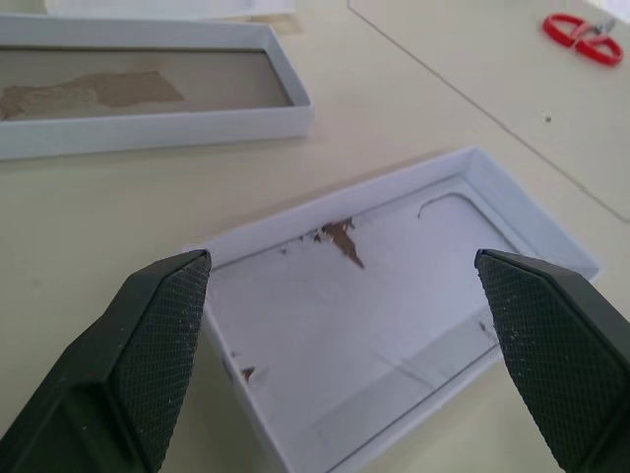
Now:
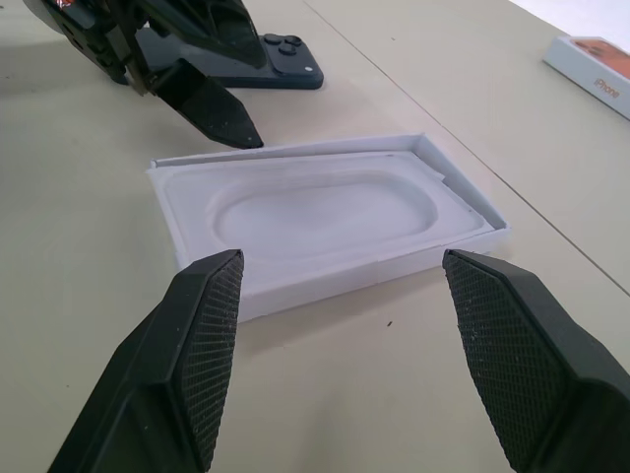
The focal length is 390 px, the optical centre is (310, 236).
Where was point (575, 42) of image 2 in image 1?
out of view
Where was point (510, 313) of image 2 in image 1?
on the gripper
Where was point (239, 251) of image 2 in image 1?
on the gripper
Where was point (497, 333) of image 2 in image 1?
on the gripper
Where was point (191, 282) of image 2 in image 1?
on the gripper
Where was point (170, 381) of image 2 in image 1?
on the gripper
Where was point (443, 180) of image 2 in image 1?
moved
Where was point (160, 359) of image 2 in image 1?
on the gripper
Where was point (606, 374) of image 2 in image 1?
on the gripper
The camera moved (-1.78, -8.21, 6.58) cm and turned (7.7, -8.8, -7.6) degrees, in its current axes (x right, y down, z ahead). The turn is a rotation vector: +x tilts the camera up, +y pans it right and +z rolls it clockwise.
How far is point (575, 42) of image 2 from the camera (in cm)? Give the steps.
Match in image 1: out of view, so can't triangulate
Depth by eye ≈ 44.0 cm
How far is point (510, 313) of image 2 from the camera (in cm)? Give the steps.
Match in image 1: it moves with the camera, so can't triangulate
Depth by eye ≈ 7.0 cm
